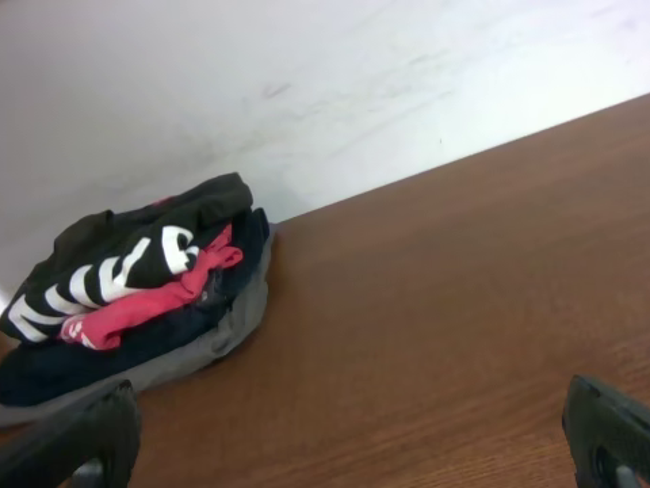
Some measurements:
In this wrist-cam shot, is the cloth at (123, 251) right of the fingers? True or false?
False

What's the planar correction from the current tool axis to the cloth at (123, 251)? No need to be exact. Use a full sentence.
The sideways and vertical offset from the gripper's axis to the cloth at (123, 251) is 8 in left and 4 in down.

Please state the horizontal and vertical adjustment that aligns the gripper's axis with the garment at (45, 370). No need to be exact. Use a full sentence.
The sideways and vertical offset from the gripper's axis to the garment at (45, 370) is 12 in left and 8 in down.

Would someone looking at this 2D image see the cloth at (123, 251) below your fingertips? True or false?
False.

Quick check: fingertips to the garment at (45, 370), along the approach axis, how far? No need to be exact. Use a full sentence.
The gripper's remaining advance to be level with the garment at (45, 370) is 10 in.

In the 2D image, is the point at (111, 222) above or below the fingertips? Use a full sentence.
The point at (111, 222) appears above the fingertips in the 2D image.

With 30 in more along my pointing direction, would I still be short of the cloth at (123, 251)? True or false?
False

